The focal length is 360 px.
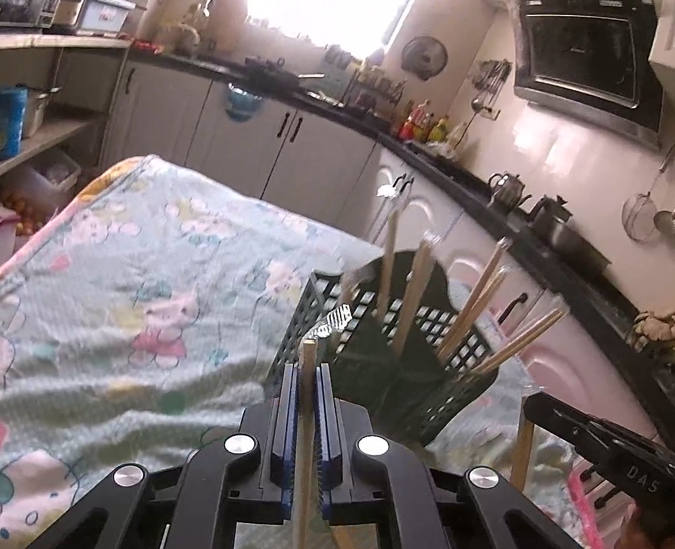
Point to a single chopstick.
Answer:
[302,530]

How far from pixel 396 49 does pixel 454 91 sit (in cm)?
46.9

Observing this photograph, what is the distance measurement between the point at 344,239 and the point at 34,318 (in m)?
0.544

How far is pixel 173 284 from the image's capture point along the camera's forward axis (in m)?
0.357

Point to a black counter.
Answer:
(478, 178)

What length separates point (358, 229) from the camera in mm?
1600

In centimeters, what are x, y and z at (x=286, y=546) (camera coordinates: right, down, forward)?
(-3.0, 18.3, 18.6)

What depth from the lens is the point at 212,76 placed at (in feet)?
4.321

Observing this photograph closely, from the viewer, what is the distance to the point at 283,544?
0.187m

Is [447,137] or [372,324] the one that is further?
[447,137]

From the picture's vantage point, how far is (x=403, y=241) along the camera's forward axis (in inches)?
48.99

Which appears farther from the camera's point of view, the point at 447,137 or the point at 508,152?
the point at 447,137

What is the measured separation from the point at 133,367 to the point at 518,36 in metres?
1.963

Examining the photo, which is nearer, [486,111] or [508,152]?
[508,152]

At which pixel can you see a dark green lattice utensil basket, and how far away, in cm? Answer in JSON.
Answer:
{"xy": [398, 368], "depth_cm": 24.2}

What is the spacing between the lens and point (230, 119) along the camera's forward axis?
1.435 metres

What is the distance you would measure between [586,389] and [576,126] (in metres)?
1.226

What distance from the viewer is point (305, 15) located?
1.748 metres

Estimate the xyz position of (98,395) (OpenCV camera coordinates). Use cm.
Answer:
(-17.2, 8.8, 20.5)

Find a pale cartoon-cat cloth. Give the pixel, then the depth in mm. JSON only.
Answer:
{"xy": [75, 328], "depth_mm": 244}

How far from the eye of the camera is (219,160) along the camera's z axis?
153.5cm
